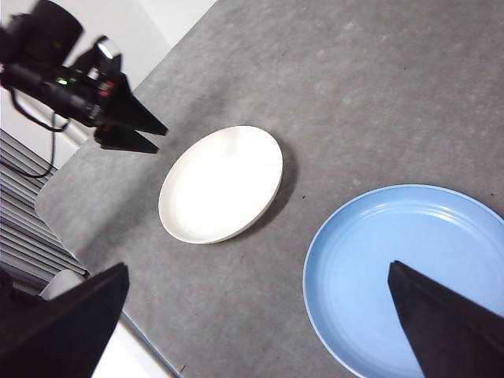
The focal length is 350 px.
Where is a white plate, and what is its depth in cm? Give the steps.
Pixel: (223, 183)
Edge pixels: (164, 227), (277, 143)
Size in the image = sqrt((277 - 164)^2 + (227 - 143)^2) = 141 px
Actual size ≈ 19.6 cm
Distance = focal length * actual size / size in the image = 350 * 19.6 / 141 = 48.7 cm
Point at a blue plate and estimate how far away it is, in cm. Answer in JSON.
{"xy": [433, 228], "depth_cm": 36.2}
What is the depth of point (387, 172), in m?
0.42
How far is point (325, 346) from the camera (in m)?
0.33
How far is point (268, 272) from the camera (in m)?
0.42
